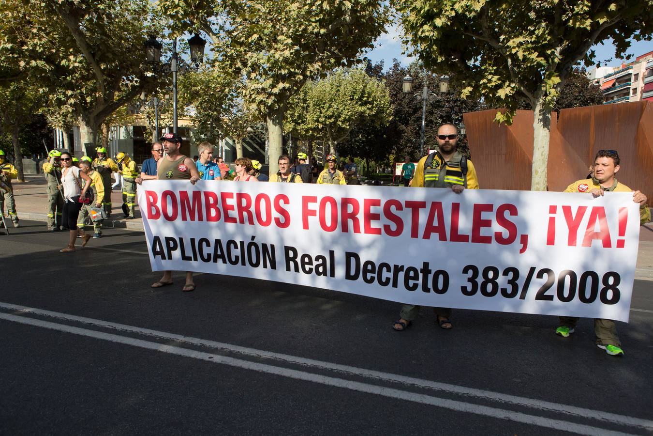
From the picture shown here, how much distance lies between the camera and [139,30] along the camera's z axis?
16.4m

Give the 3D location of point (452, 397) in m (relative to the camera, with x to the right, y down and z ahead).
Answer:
(0.89, 1.27, 3.26)

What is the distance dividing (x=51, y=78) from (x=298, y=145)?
46.2 metres

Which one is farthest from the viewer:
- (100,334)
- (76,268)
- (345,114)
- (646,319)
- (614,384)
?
(345,114)

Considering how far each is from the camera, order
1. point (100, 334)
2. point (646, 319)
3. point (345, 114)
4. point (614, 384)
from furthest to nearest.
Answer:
point (345, 114)
point (646, 319)
point (100, 334)
point (614, 384)

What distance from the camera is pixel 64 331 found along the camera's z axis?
14.1 ft

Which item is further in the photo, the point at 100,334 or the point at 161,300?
the point at 161,300

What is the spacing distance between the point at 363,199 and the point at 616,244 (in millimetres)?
2355

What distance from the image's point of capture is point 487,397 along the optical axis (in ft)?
10.8

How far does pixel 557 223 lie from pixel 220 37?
1254 centimetres

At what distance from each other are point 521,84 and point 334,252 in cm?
835

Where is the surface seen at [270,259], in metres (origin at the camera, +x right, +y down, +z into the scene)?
(-0.65, 0.49, 5.39)

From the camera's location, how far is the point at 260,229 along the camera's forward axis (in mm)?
5430

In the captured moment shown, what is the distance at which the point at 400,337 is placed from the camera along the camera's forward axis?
4387 millimetres

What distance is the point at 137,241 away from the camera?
9.42 meters

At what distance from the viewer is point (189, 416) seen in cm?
293

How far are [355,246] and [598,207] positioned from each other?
90.2 inches

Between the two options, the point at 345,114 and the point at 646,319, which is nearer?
the point at 646,319

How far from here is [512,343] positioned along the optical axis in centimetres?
430

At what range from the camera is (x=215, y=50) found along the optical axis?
13.7m

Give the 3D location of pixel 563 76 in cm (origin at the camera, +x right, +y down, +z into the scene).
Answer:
(552, -330, 1077)

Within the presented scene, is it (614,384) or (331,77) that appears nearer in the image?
(614,384)

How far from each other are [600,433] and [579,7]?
29.0ft
